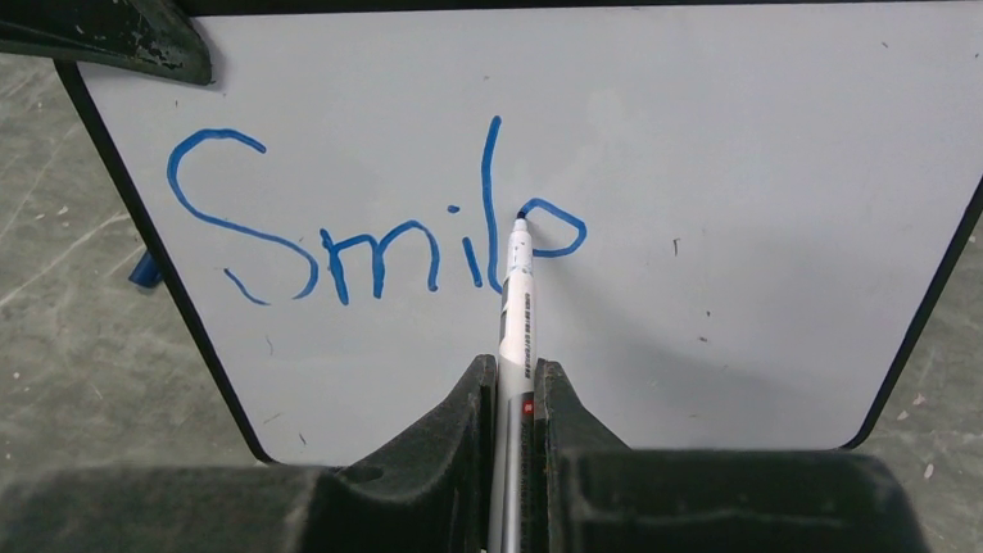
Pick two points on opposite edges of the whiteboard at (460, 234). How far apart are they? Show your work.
Actual size ~ 28.7 cm
Edge pixels: (150, 243), (960, 222)
Size in pixels = sqrt((960 - 150)**2 + (243 - 222)**2) = 810 px
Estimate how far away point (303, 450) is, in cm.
26.5
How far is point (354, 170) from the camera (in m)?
0.180
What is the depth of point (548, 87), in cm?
16.5
